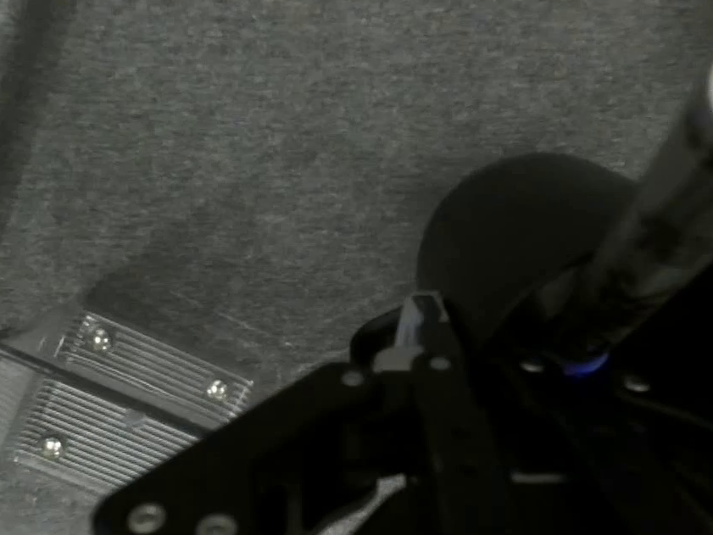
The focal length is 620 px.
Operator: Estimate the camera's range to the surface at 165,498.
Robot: 8.7 centimetres
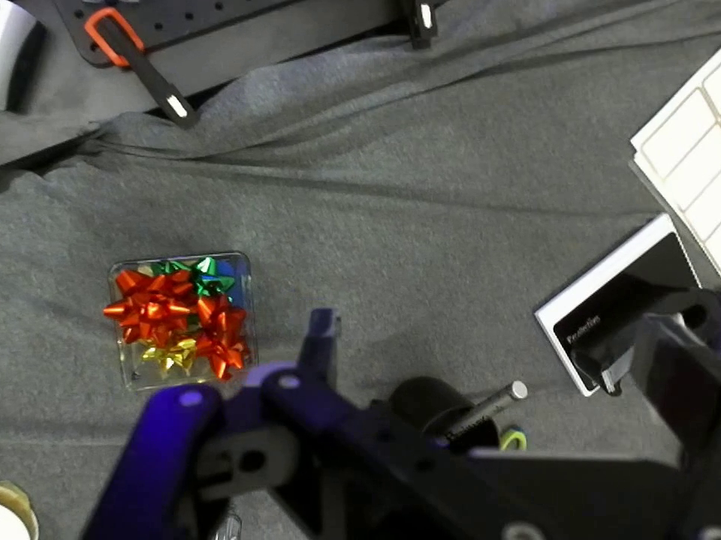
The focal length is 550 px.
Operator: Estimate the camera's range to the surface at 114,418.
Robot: 50.7 centimetres
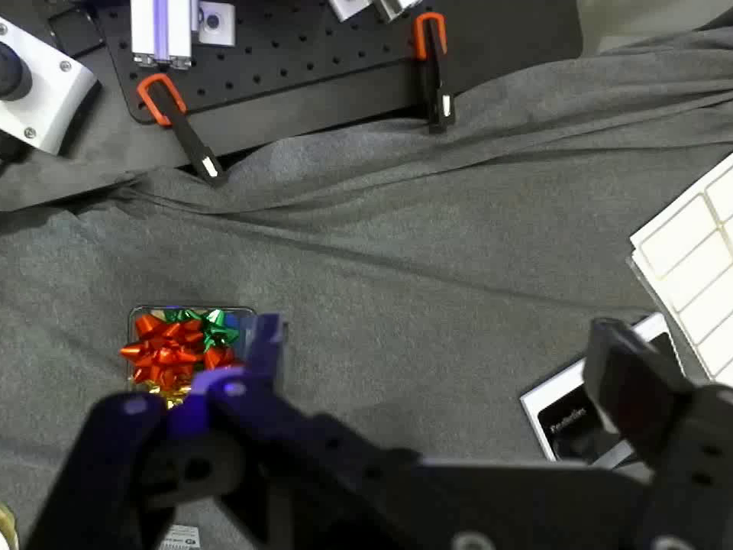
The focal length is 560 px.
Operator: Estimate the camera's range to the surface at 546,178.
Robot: 61.1 centimetres
